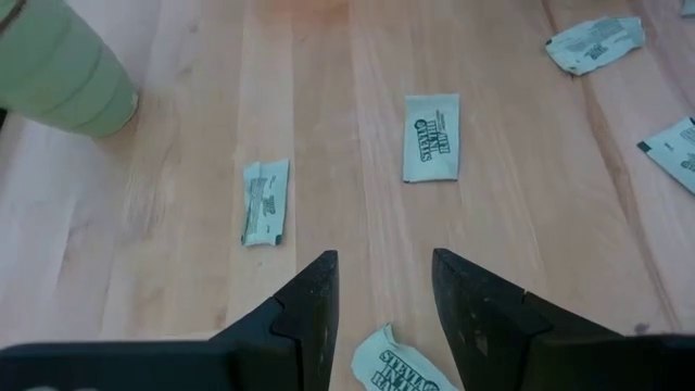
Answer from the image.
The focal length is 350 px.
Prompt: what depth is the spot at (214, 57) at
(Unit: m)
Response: approx. 0.302 m

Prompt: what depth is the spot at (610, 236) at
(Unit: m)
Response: approx. 0.181 m

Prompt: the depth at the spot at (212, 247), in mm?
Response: approx. 234 mm

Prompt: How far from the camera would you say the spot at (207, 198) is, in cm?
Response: approx. 24.9 cm

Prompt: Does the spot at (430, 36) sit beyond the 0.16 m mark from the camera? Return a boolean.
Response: true

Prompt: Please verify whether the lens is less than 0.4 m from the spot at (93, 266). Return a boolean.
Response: true

